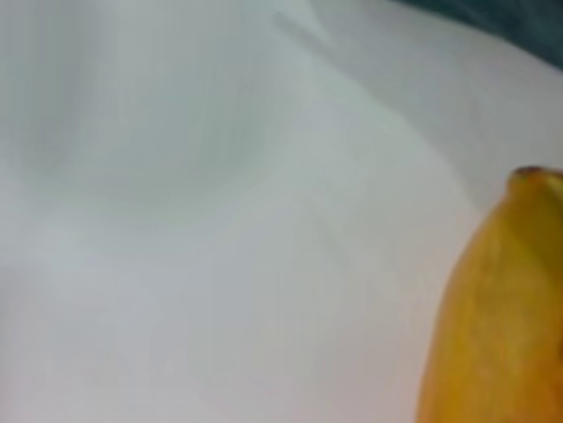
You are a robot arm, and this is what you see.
What's the camera's distance to the spot at 31,59?
A: 48.1 centimetres
B: 22.8 centimetres
=> B: 22.8 centimetres
depth from camera for the spot at 15,160
A: 5.2 centimetres
B: 2.5 centimetres
C: 10.8 centimetres
D: 22.7 centimetres
=> D: 22.7 centimetres
Checking: how far is the spot at 230,44 from my camera right now?
A: 22.6 centimetres
B: 13.9 centimetres
=> A: 22.6 centimetres
The spot at 0,78 is less than 10 centimetres from camera, true?
A: Yes
B: No
=> B: No
i need the depth for the spot at 342,192
A: 93.9 centimetres
B: 58.0 centimetres
C: 22.1 centimetres
D: 35.8 centimetres
=> C: 22.1 centimetres
I'd like to know the distance between the spot at 230,44 and the spot at 279,44.
=> 1.1 centimetres.
